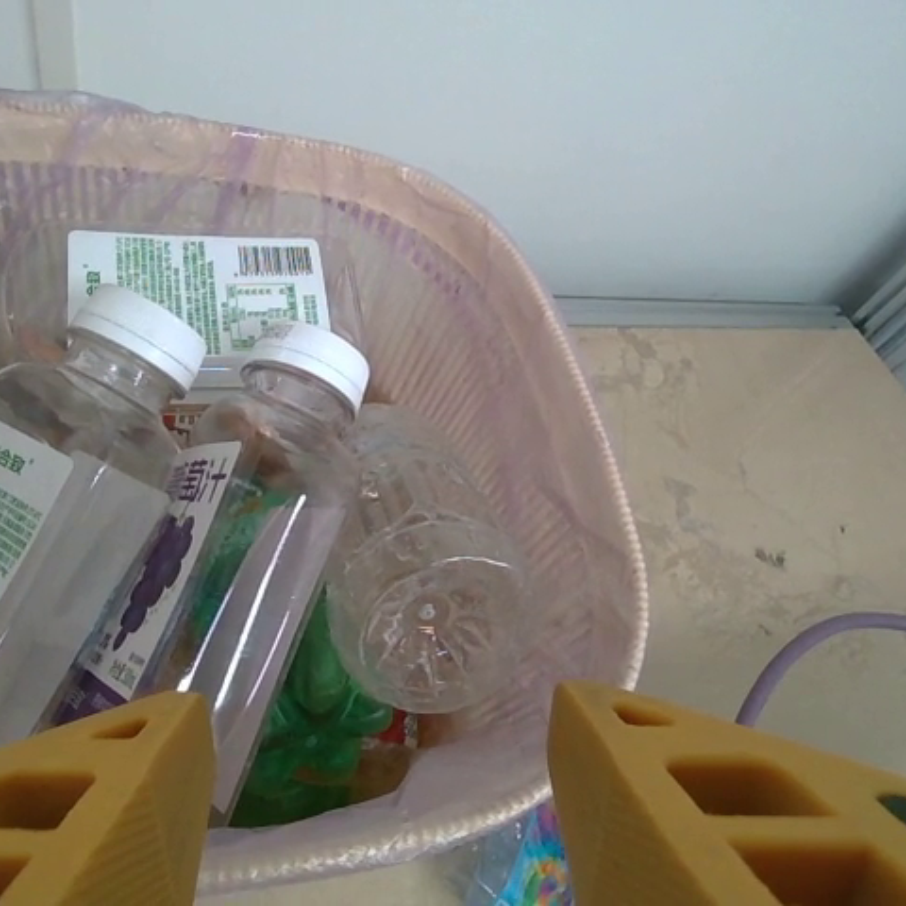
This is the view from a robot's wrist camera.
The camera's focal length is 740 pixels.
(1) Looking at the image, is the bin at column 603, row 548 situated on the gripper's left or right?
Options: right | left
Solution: right
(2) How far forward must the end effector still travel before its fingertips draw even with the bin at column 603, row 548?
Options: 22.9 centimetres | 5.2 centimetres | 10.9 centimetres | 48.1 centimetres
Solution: 10.9 centimetres
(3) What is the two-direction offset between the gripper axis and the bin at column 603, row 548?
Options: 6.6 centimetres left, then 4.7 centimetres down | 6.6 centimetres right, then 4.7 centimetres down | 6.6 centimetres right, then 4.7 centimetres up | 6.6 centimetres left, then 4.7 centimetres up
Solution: 6.6 centimetres right, then 4.7 centimetres down
